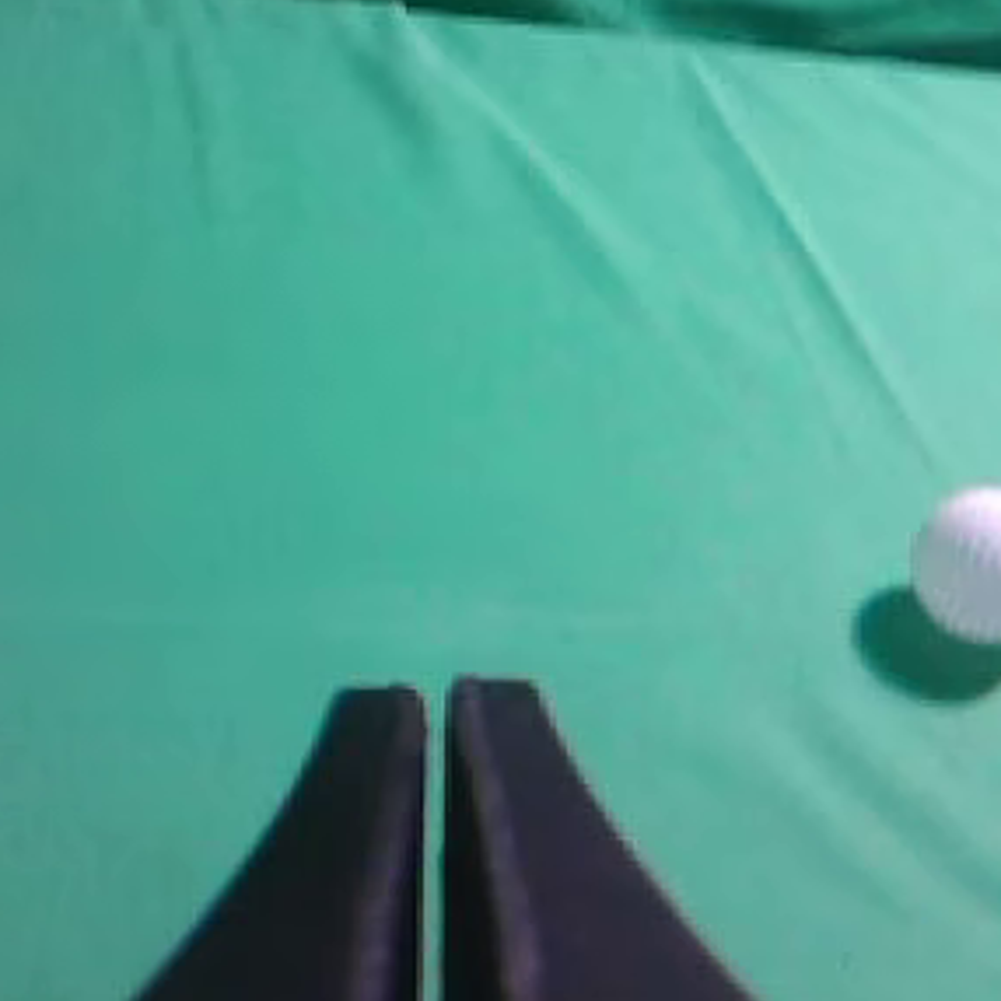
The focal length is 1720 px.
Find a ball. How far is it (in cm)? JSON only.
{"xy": [988, 551], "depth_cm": 45.9}
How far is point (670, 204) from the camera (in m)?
0.646
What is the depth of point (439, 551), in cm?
46.5
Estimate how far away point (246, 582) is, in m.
0.440
